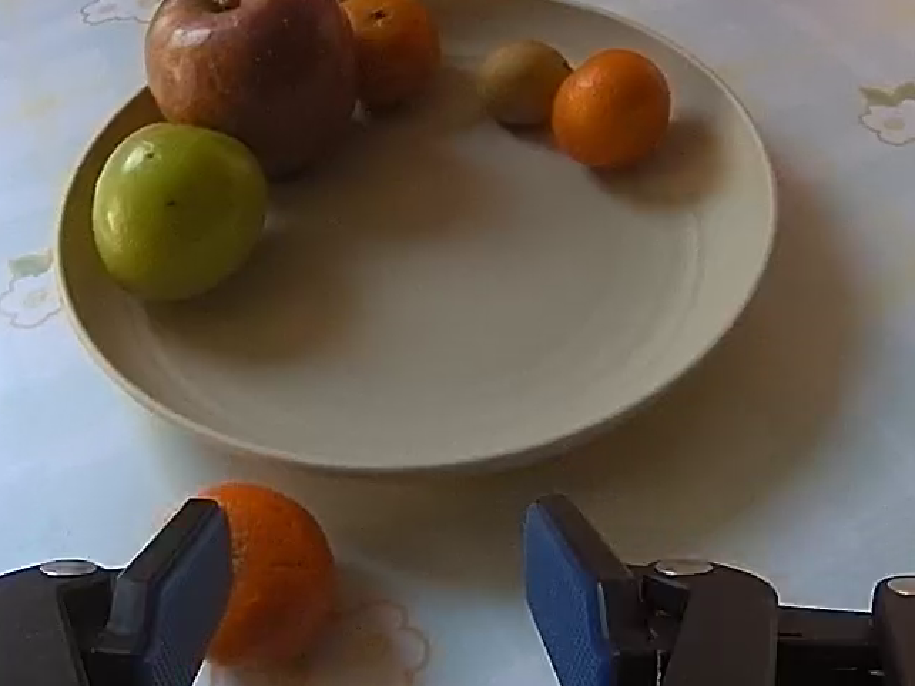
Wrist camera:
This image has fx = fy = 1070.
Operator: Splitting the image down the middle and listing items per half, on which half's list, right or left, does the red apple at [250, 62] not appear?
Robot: Right
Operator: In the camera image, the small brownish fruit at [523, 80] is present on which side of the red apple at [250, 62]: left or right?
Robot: Right
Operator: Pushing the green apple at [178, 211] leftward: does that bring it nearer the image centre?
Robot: No
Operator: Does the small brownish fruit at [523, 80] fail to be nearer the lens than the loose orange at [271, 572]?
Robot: Yes
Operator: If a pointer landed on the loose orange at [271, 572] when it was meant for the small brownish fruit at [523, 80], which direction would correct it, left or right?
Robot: Right
